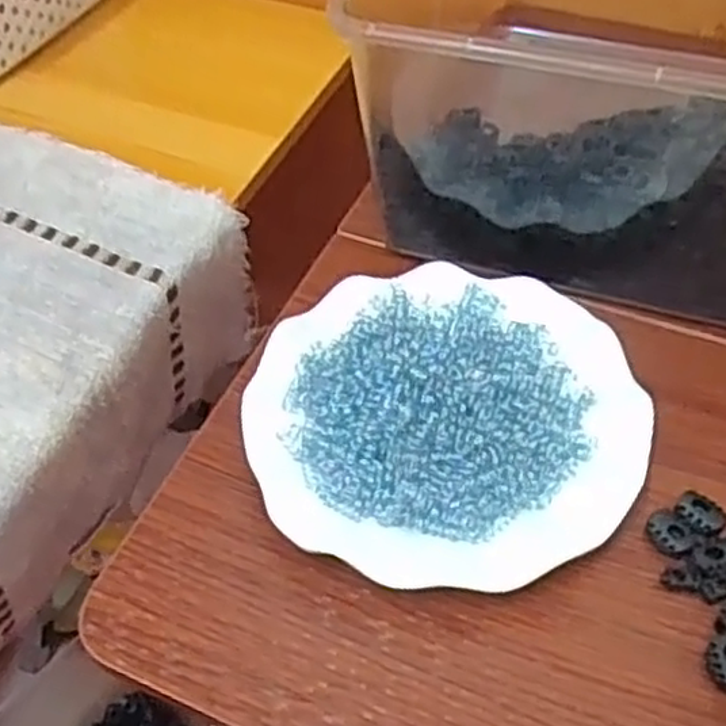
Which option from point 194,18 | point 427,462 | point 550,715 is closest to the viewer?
point 550,715

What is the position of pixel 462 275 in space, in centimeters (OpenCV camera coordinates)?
(5.2, -4.4, 47.5)

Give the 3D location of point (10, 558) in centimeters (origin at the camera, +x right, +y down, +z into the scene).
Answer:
(-19.3, 10.8, 45.9)

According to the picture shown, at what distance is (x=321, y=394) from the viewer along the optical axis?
0.42m

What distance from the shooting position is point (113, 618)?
37.4cm

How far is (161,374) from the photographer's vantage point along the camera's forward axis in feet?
1.86

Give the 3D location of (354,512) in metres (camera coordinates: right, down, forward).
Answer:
(-0.004, 0.068, 0.387)

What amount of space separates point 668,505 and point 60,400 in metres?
0.32

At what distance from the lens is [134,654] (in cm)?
36.2

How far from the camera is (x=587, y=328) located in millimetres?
451

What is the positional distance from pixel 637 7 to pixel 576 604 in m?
0.47

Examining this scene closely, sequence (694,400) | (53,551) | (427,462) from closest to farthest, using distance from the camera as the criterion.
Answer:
(427,462), (694,400), (53,551)

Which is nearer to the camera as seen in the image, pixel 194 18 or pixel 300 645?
pixel 300 645

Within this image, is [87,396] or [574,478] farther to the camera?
[87,396]

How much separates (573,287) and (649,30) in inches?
11.35

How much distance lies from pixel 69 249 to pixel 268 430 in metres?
0.23

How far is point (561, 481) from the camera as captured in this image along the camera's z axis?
0.40 meters

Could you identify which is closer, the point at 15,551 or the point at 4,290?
the point at 15,551

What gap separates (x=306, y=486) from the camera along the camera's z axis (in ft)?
1.29

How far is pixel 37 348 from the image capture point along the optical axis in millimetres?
507

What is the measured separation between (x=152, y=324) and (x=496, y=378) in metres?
0.23

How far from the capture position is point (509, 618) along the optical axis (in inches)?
14.82

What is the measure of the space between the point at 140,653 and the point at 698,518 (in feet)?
0.83
